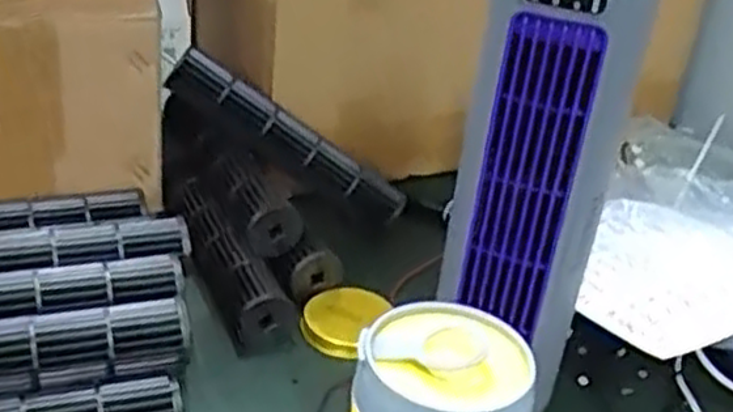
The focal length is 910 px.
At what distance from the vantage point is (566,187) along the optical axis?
1.739 ft

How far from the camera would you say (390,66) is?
2.729ft

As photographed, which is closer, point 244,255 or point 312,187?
point 244,255

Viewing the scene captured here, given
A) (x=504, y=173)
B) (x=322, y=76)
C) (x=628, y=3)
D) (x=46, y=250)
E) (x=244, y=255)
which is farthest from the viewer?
(x=322, y=76)

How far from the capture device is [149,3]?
70.4 cm

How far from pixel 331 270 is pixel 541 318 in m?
0.20

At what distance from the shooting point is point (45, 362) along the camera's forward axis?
541mm

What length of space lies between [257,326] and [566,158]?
10.60 inches

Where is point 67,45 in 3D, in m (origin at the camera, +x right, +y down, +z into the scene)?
(-0.234, -0.126, 0.699)

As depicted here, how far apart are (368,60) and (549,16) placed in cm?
35.3

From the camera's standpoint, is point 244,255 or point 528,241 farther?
point 244,255

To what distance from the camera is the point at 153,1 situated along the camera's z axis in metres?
0.71

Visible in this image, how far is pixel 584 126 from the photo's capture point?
19.95 inches

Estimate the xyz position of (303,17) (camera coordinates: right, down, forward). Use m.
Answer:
(-0.054, -0.160, 0.777)

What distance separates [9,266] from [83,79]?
193mm

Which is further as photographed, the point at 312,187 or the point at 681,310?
the point at 312,187

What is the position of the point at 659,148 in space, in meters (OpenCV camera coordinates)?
(0.280, -0.055, 0.902)

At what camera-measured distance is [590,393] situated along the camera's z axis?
66.5 centimetres

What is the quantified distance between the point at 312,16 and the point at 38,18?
0.22m

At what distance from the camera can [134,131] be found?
0.77m

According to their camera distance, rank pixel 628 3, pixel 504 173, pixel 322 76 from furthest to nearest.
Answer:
1. pixel 322 76
2. pixel 504 173
3. pixel 628 3

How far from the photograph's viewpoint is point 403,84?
849 millimetres

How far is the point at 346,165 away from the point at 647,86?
0.40 meters
